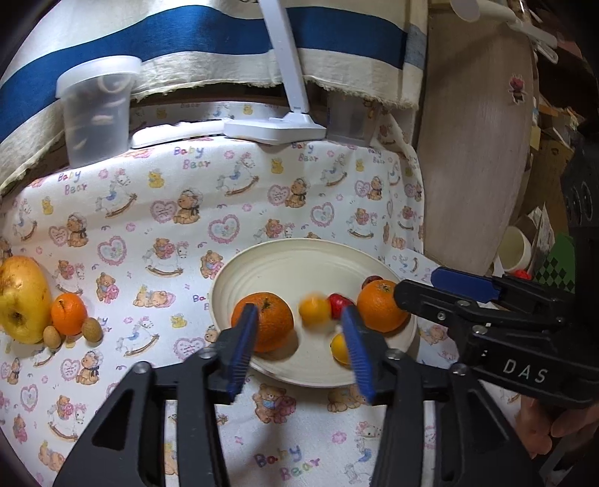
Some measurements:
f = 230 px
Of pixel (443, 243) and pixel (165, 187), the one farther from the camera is pixel (443, 243).
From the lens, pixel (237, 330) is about 90 mm away.
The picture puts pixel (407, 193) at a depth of 376 mm.
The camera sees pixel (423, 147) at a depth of 331 mm.
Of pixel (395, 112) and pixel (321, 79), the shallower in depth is pixel (321, 79).
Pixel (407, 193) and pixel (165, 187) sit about 379 mm from each other.
